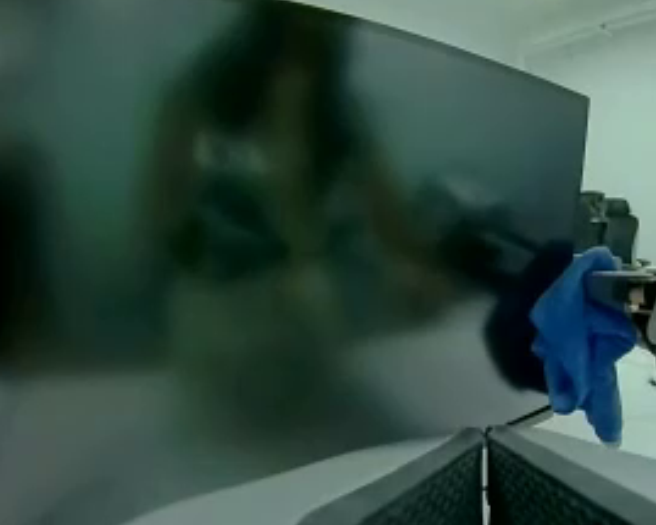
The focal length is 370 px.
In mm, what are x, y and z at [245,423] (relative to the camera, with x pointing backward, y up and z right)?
(-251, -106, -60)

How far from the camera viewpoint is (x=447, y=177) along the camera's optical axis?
256mm

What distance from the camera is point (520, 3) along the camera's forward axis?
287.6 centimetres

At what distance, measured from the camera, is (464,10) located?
10.132 ft

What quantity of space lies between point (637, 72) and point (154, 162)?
3.61 m

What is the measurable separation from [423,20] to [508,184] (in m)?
3.59

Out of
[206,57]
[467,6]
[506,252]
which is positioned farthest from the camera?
[467,6]

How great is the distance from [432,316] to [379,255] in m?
0.07

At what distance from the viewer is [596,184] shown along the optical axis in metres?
2.69

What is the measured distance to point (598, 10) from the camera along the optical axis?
89.20 inches

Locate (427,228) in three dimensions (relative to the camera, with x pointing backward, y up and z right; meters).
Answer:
(-0.259, 0.025, 0.070)

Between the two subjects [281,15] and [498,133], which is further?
[498,133]

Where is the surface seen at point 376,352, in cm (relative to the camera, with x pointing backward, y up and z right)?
(-26.8, -6.6, 3.3)

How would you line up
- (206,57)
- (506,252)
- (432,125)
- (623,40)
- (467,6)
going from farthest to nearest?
1. (467,6)
2. (623,40)
3. (506,252)
4. (432,125)
5. (206,57)

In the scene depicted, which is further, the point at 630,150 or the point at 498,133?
the point at 630,150

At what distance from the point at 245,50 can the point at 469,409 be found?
0.33 m

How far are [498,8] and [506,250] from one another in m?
4.06

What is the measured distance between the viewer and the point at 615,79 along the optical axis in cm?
234.3

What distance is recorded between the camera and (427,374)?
0.29 metres

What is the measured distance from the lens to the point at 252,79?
21.1 cm

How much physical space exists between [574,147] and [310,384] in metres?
0.31

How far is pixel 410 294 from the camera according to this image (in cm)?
26.7
